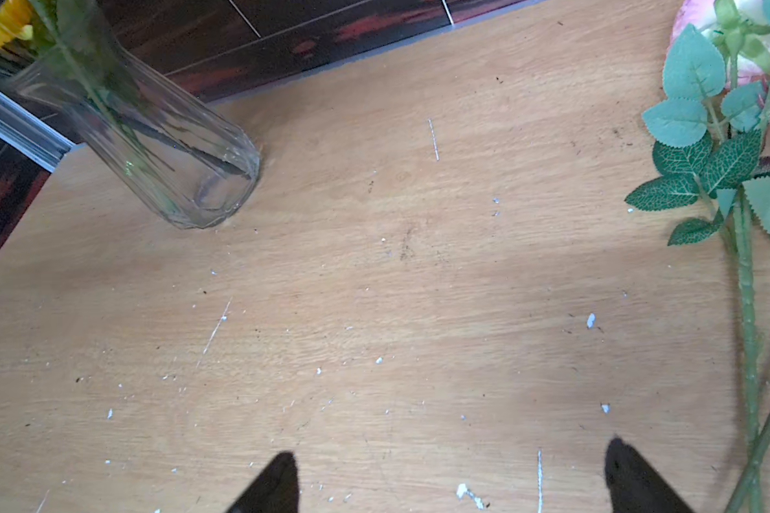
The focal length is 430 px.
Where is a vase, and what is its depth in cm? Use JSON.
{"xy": [178, 153], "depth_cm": 38.5}
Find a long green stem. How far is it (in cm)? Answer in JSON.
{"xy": [748, 477], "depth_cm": 18.8}
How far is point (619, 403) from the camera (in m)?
0.228
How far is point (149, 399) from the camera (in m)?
0.346
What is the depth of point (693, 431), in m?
0.211
